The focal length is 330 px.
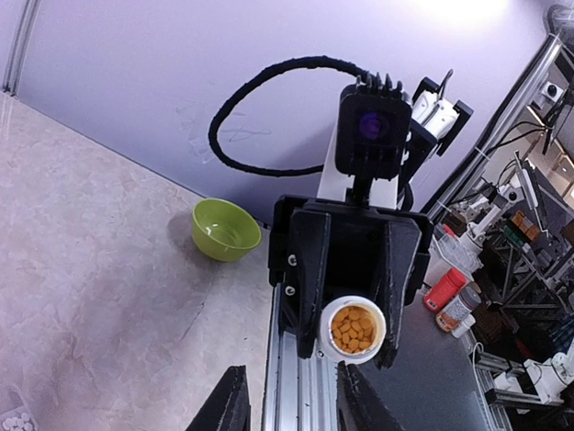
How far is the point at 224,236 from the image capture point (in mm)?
519

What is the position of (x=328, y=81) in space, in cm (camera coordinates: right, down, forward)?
(7.7, -25.0, 56.8)

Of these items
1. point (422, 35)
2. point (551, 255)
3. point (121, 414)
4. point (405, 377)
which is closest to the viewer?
point (121, 414)

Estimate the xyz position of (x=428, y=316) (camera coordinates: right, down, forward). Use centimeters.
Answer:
(32.4, 23.1, 67.2)

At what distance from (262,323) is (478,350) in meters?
0.550

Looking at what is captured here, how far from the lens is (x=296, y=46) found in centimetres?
53.6

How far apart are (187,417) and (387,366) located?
0.245 metres

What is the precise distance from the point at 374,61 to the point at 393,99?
0.483m

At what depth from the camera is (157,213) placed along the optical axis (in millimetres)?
489

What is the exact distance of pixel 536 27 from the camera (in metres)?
0.463

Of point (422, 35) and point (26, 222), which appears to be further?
point (422, 35)

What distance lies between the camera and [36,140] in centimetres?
44.4

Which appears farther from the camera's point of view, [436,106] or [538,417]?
[538,417]

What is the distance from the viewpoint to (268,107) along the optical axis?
0.594m

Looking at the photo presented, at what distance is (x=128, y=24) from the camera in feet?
1.656

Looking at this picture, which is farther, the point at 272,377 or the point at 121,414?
the point at 272,377

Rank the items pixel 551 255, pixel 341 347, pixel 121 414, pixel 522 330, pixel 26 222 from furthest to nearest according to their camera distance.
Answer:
pixel 551 255, pixel 522 330, pixel 26 222, pixel 121 414, pixel 341 347

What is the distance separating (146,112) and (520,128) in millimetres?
779

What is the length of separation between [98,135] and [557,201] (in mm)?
4387

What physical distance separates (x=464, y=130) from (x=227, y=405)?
2.284 ft

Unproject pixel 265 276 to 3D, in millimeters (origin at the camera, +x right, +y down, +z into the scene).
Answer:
(-34, 97, 516)

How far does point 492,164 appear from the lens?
0.609m

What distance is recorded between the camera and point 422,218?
19.1cm
